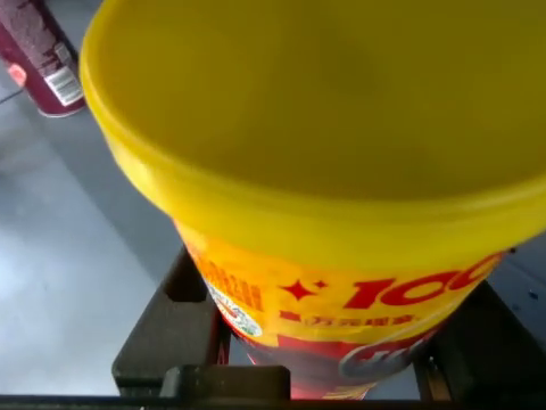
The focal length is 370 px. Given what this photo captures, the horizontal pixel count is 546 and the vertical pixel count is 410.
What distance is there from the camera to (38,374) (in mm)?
243

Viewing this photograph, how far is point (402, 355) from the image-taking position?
7.6cm

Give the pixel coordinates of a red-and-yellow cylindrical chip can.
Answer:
[375,302]

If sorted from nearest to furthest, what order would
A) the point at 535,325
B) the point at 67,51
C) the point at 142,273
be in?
1. the point at 535,325
2. the point at 142,273
3. the point at 67,51

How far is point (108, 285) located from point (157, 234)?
5.1 centimetres

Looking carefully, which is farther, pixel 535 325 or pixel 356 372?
pixel 535 325

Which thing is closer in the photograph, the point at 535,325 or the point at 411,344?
the point at 411,344

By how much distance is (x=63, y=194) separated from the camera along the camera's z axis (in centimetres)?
33.2

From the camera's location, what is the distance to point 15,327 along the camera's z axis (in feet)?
0.864

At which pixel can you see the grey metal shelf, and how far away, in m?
(44, 251), 0.298 m

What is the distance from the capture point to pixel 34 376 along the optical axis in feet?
0.796

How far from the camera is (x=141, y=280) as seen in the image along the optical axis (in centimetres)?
27.5

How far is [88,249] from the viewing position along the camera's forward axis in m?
0.295

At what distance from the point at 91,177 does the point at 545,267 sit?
34.5 cm

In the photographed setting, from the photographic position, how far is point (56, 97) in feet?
1.187

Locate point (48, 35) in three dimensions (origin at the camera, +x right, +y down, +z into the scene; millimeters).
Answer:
(-195, -147, 327)

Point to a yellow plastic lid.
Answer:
(362, 103)

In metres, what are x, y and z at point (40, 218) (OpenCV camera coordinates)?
(-0.196, 0.011, 0.319)

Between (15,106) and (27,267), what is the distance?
0.695 ft

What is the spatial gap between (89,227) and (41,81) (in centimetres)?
14.9
